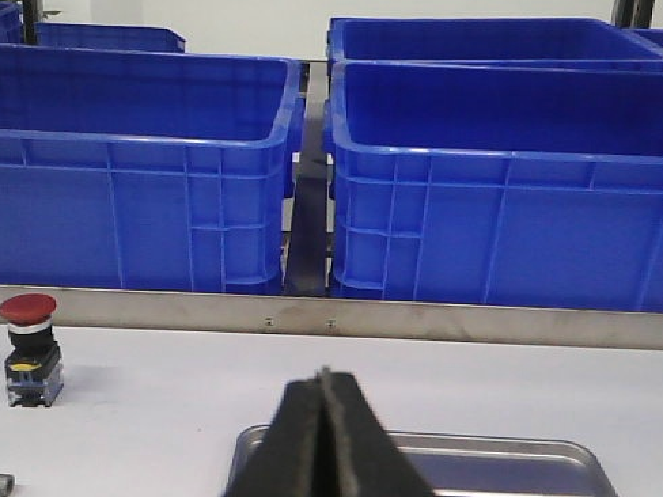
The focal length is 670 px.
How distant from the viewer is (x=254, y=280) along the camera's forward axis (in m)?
0.600

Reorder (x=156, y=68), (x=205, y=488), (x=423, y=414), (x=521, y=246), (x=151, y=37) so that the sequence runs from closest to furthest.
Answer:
(x=205, y=488)
(x=423, y=414)
(x=521, y=246)
(x=156, y=68)
(x=151, y=37)

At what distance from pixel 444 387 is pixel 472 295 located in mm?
104

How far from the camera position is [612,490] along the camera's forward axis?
411 mm

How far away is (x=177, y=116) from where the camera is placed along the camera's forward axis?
2.729 feet

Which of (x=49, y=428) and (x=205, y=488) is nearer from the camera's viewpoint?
(x=205, y=488)

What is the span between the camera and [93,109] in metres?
0.828

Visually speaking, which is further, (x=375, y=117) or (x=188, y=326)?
(x=375, y=117)

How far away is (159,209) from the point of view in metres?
0.568

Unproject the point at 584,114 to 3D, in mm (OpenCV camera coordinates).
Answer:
(307, -163, 828)

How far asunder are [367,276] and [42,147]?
294 mm

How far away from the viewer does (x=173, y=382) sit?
1.714 ft

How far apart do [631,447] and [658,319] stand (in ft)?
0.547

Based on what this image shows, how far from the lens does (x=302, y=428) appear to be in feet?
0.306

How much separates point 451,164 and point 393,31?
23.65 inches

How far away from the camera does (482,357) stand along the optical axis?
58.5 centimetres

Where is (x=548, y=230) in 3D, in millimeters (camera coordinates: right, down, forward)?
(183, -16, 573)

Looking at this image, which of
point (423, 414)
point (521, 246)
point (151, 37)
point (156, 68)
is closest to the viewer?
point (423, 414)

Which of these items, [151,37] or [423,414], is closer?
[423,414]

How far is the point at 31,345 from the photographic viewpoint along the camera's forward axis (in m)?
0.470

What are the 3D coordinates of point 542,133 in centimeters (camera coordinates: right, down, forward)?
(26.1, -14.2, 83.9)

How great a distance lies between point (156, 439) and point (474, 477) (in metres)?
0.212

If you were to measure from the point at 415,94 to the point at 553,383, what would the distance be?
0.407 metres
